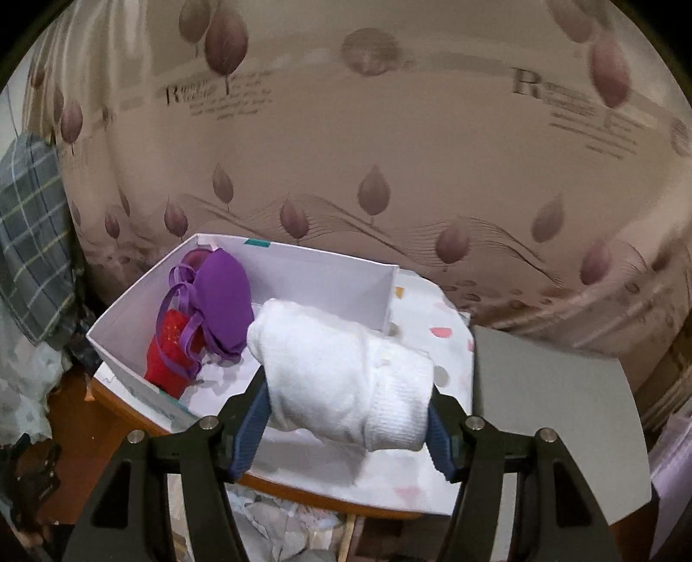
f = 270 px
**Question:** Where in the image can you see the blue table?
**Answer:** Not in the image.

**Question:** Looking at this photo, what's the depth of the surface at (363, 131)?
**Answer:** 336mm.

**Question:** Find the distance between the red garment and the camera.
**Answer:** 241mm.

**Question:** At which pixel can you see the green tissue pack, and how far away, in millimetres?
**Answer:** Not in frame.

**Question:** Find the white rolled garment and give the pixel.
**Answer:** (346, 375)

